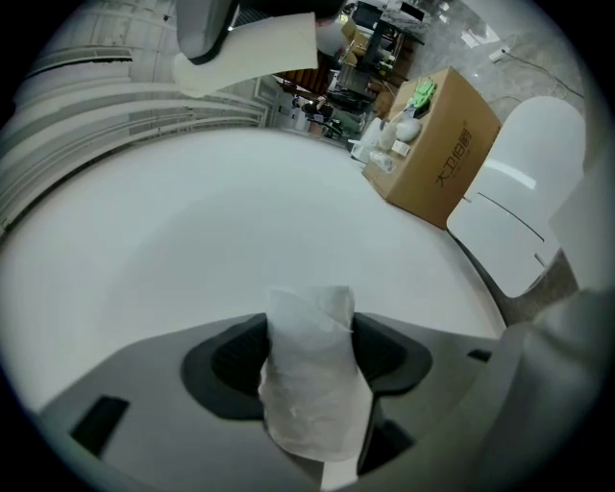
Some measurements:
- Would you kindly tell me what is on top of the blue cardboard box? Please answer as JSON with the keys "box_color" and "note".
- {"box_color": "brown", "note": "The cardboard box is brown, not blue; a bright green item and some pale items are on top of it."}
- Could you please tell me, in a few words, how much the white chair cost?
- Can't tell from the photo.
- What's the depth of the spot @ 193,232 in this frame? [centimetres] Roughly is fine.
- The spot @ 193,232 is at a depth of 22 cm.
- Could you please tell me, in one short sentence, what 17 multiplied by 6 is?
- 17 multiplied by 6 is 102.
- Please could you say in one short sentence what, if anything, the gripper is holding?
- The gripper is holding a white, wrinkled item that looks like tissue or thin cloth.
